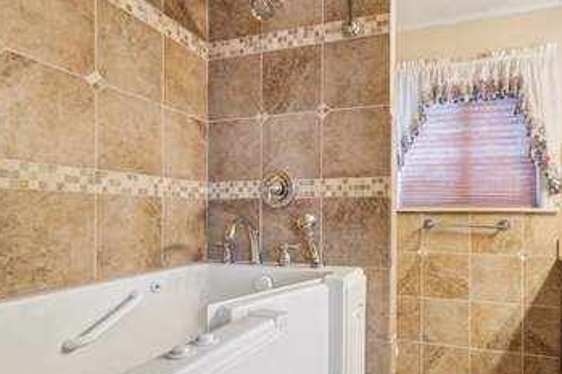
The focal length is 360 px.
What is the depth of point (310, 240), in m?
1.50
